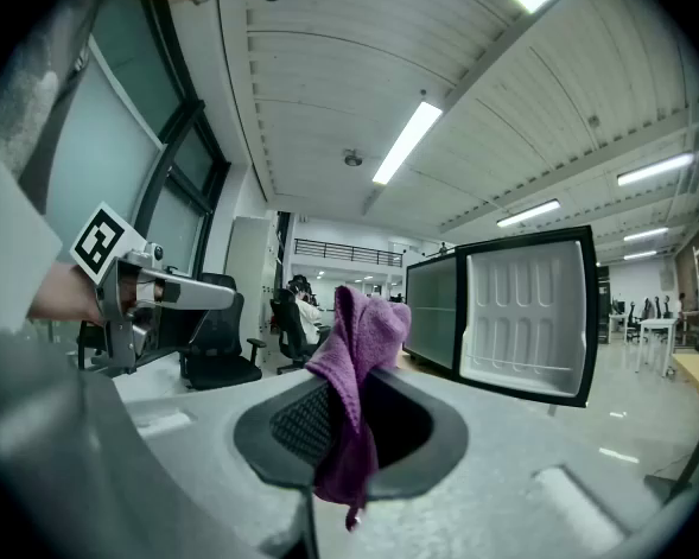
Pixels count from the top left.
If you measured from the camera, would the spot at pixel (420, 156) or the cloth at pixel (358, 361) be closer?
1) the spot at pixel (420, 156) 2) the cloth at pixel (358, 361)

2)

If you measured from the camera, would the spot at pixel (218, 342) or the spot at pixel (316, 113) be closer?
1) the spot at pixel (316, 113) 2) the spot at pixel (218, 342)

2)

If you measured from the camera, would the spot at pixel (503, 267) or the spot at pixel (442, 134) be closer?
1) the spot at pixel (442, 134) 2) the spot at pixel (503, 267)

2)

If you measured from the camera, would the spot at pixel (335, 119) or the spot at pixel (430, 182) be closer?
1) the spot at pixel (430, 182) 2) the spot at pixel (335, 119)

2)

